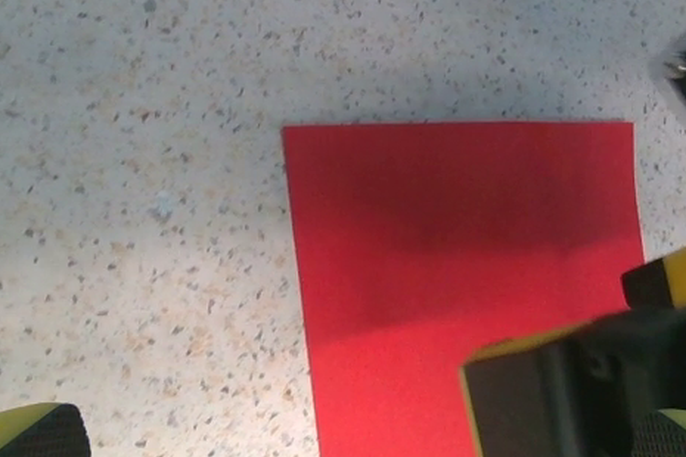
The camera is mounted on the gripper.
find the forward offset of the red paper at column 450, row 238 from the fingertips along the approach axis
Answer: ~14.8 cm.
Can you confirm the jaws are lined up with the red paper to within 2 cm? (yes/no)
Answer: No.
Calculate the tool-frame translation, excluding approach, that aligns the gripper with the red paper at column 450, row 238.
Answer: 3.8 cm right; 4.3 cm down.
